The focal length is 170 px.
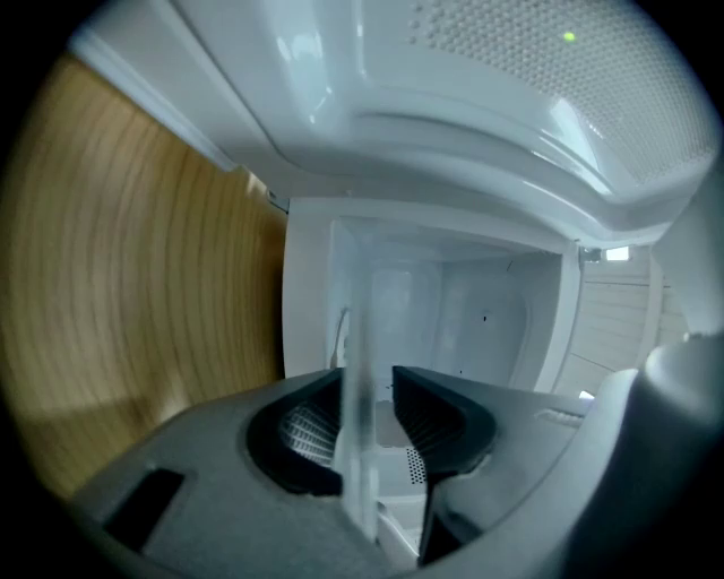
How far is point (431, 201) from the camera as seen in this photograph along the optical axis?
8.0 centimetres

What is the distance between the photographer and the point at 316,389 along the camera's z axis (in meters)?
0.070

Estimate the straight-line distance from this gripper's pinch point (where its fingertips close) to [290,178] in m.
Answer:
0.119

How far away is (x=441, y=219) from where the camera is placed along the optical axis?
3.46 inches

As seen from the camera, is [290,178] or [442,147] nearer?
[442,147]

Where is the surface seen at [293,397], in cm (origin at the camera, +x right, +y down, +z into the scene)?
(-2.8, 4.4, 5.9)

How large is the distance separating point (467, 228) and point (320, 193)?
0.085 metres

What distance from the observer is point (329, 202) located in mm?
87

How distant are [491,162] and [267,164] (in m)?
0.085

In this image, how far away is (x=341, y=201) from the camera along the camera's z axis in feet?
0.282

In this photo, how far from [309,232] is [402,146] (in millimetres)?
63

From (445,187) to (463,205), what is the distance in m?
0.020

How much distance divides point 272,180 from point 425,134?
2.61 inches

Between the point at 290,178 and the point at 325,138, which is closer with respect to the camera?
the point at 325,138

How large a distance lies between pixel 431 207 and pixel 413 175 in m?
0.029

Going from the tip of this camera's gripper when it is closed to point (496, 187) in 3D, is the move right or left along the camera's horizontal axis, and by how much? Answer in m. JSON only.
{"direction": "right", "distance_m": 0.049}

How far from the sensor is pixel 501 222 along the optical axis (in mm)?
84

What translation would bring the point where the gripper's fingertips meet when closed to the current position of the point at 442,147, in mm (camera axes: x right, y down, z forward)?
(19, -101, -65)

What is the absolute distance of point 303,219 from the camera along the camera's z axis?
3.48 inches

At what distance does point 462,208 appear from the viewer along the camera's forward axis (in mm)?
81

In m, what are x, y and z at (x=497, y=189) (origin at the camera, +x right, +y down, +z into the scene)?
(0.058, -0.043, 0.057)

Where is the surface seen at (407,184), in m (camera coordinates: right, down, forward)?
(0.020, -0.046, 0.068)

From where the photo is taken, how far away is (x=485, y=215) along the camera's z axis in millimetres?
82
